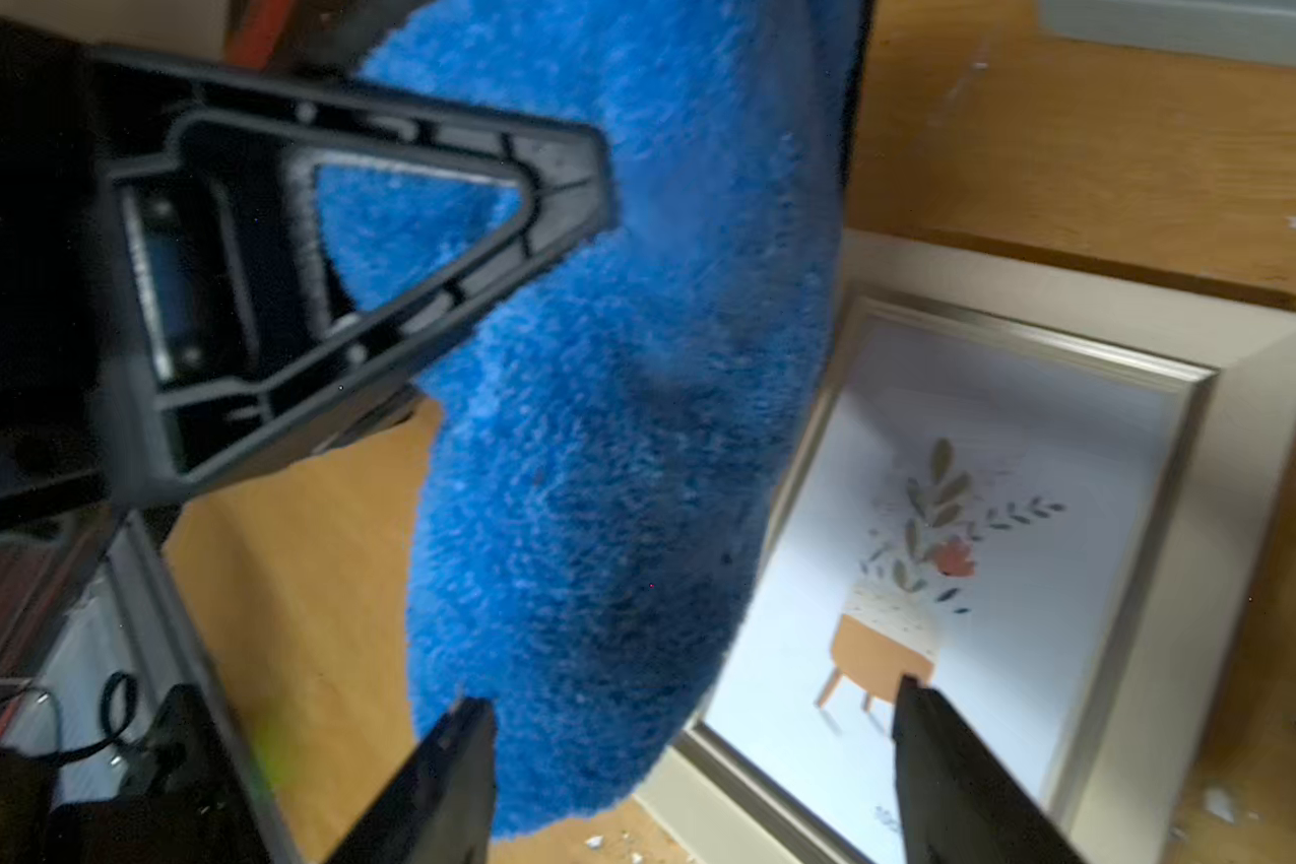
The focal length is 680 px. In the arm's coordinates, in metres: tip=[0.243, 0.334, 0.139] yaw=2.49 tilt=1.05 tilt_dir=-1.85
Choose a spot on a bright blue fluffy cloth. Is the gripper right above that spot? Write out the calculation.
Bright blue fluffy cloth: at (660, 14)
Where the gripper would land: (927, 737)
Gap right in the image: about 0.017 m (measured parallel to the ground, though from here the point appears left of the landing spot)
Gap up in the image: about 0.085 m
Image right, in the arm's axes = (cos(yaw), sin(yaw)) = (cos(2.49), sin(2.49)) = (-0.795, 0.606)
Image up, in the arm's axes = (-sin(yaw), cos(yaw)) = (-0.606, -0.795)
Move = gap right * image right + gap up * image up = 0.017 * (-0.795, 0.606) + 0.085 * (-0.606, -0.795) = (-0.065, -0.057) m
New position = tip + move = (0.243, 0.334) + (-0.065, -0.057) = (0.178, 0.277) m
Length of the move = sqrt((-0.065)^2 + (-0.057)^2) = 0.086 m
Lined up (within 0.02 m)? 0.086 >= 0.02, so no
